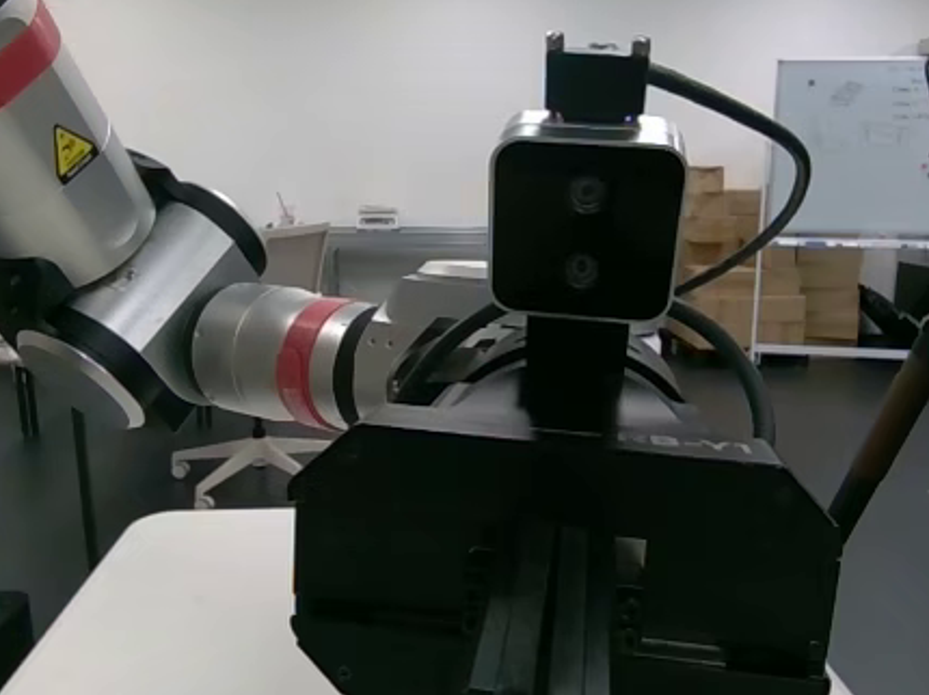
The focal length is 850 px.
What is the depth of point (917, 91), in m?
4.40
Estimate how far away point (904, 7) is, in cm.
498.1
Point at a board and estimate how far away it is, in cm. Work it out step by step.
Position in the image: (871, 141)
Opposite edges: (878, 60), (884, 237)
Size in the image = sqrt((884 - 878)^2 + (237 - 60)^2) = 177 px
Real size ≈ 92.0 cm
Distance from the camera = focal length * real size / size in the image = 850 * 92.0 / 177 = 441.8 cm
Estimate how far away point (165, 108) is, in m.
4.85
